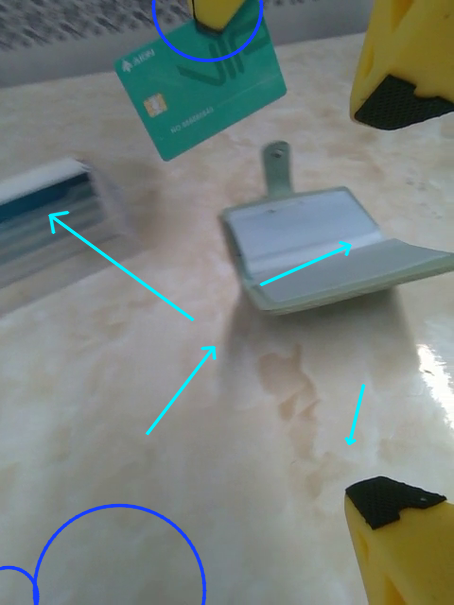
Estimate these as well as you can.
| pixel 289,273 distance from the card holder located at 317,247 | 39 millimeters. |
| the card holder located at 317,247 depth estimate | 249 millimeters. |
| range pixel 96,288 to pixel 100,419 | 100 millimeters. |
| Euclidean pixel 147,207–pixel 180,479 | 227 millimeters. |
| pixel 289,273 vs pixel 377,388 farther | Pixel 289,273. |
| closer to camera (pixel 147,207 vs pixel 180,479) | Pixel 180,479. |
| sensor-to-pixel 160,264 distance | 267 millimeters. |
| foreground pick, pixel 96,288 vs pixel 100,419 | Pixel 100,419. |
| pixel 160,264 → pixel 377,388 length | 165 millimeters. |
